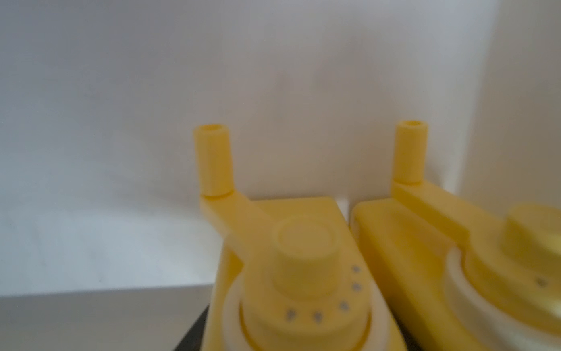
**Question:** How far is pixel (1, 258) from where the picture was taken in centimetres? Number only.
**Answer:** 12.7

**Question:** Estimate the real-world distance between pixel (157, 94) and pixel (317, 33). Use centimetres. Number only.
**Answer:** 6.2

**Question:** Pixel (157, 94) is how far from the camera in centimetres? Number only.
**Answer:** 10.1

**Question:** Is pixel (354, 166) nearer to the camera than pixel (158, 289), or the other way round?
**Answer:** pixel (354, 166)

**Question:** Does pixel (317, 33) appear deeper in the image than pixel (345, 182)?
**Answer:** no

